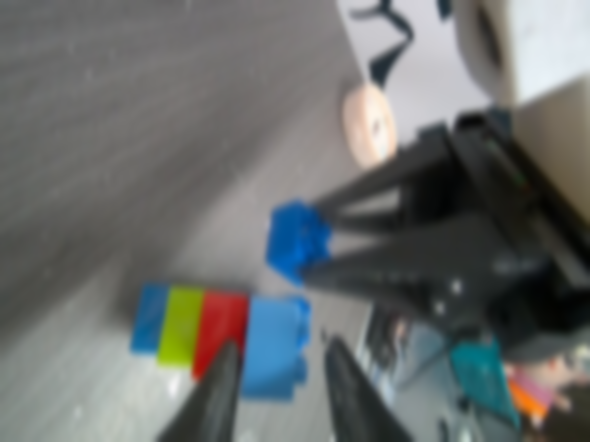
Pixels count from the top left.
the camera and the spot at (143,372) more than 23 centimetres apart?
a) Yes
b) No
b) No

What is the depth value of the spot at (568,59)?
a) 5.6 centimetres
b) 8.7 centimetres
a) 5.6 centimetres

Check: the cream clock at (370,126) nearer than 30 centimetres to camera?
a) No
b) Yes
a) No

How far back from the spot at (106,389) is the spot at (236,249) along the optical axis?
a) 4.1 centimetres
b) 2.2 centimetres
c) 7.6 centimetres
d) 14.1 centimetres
c) 7.6 centimetres

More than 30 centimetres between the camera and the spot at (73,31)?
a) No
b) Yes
a) No

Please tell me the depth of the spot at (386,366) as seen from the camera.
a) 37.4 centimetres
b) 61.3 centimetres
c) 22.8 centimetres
a) 37.4 centimetres

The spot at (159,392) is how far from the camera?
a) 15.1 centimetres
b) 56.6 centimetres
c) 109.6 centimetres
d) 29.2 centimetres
a) 15.1 centimetres

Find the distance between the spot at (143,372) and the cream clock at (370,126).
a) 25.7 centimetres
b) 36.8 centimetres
b) 36.8 centimetres

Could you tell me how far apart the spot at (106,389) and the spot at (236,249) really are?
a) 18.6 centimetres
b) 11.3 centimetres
b) 11.3 centimetres

